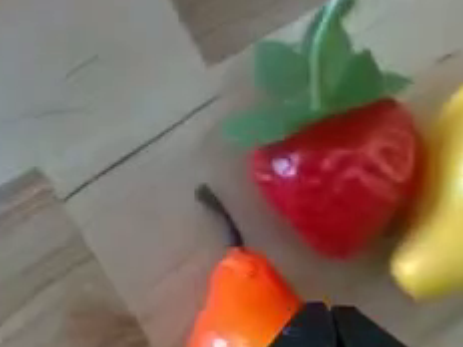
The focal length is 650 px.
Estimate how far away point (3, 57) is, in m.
0.124
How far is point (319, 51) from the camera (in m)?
0.112
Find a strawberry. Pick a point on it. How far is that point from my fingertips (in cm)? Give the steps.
Where the fingertips would meet: at (322, 340), depth ~ 11.0 cm
Strawberry: at (331, 133), depth ~ 11.5 cm
Ahead = object depth - fingertip depth = 11.5 - 11.0 = 0.5 cm
Right of the fingertips ~ 0.2 cm
Down from the fingertips ~ -3.6 cm
Distance = sqrt(ahead**2 + right**2 + down**2) = sqrt(0.5**2 + 0.2**2 + (-3.6)**2) = 3.6 cm
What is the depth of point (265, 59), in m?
0.124
